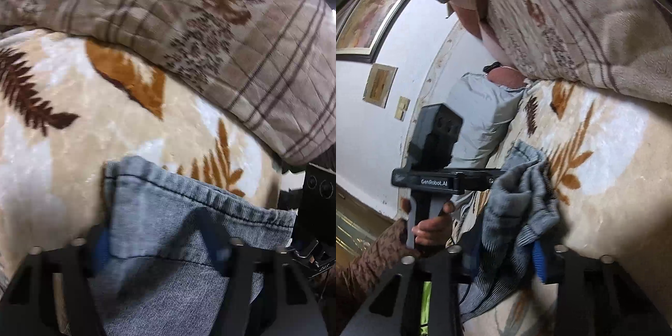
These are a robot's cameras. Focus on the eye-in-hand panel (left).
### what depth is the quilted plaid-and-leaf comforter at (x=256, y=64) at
The camera is separated from the quilted plaid-and-leaf comforter at (x=256, y=64) by 0.118 meters.

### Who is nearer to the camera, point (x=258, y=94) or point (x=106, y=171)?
Between point (x=258, y=94) and point (x=106, y=171), the one more in the foreground is point (x=106, y=171).

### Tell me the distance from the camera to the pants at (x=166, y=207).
The estimated depth of the pants at (x=166, y=207) from the camera is 0.111 meters.

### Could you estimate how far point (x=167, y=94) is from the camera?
The picture puts point (x=167, y=94) at a depth of 0.146 meters.

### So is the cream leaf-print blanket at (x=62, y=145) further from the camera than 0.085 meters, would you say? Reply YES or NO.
YES

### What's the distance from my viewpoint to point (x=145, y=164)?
From where the picture was taken, point (x=145, y=164) is about 0.109 meters away.

